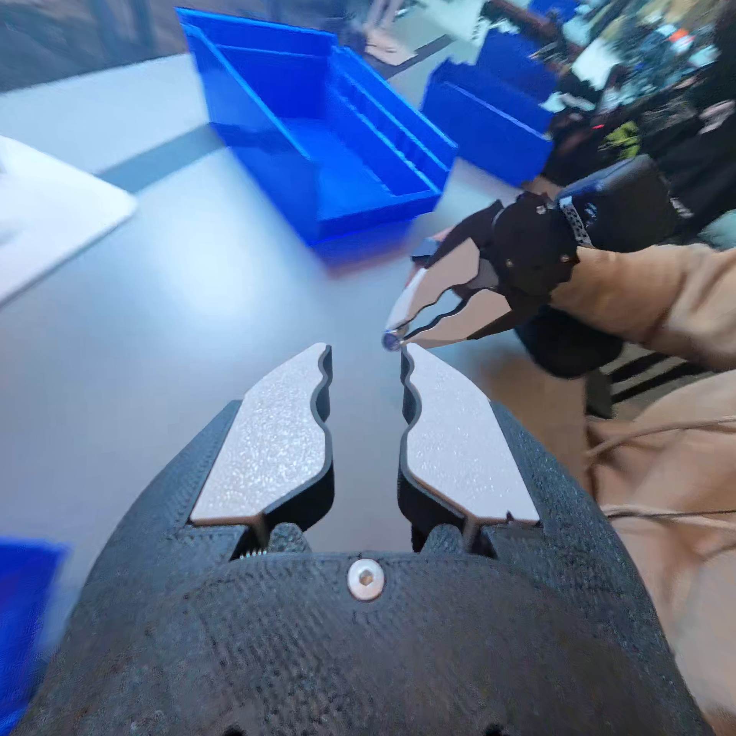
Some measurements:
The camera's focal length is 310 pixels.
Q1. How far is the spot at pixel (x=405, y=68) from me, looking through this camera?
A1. 0.877 meters

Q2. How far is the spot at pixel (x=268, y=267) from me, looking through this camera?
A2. 0.336 meters

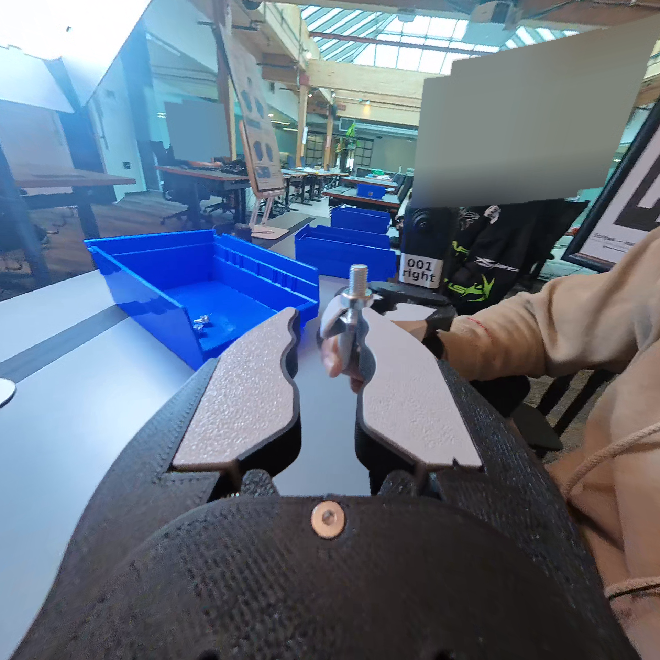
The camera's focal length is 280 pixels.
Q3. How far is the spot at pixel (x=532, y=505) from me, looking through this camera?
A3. 0.056 meters

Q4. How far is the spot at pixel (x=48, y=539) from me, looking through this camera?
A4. 0.189 meters

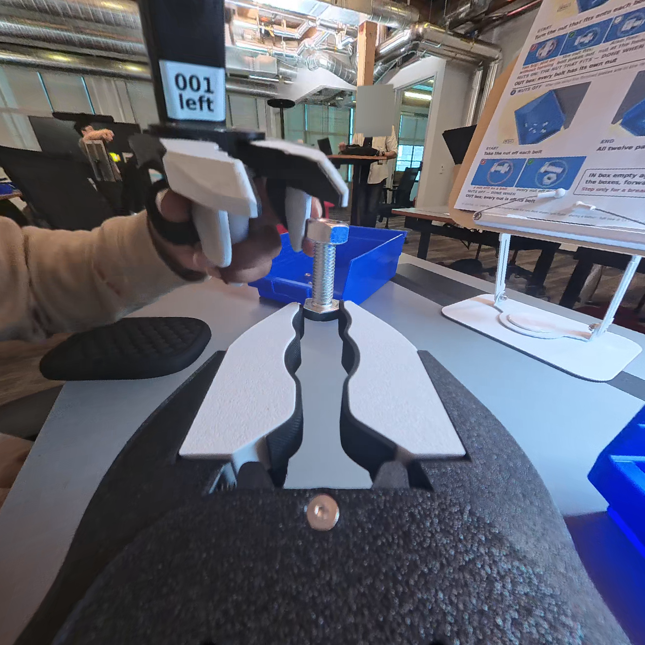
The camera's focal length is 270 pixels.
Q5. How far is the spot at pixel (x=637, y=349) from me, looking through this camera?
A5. 0.369 meters

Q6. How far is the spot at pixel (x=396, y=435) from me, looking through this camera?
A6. 0.067 meters

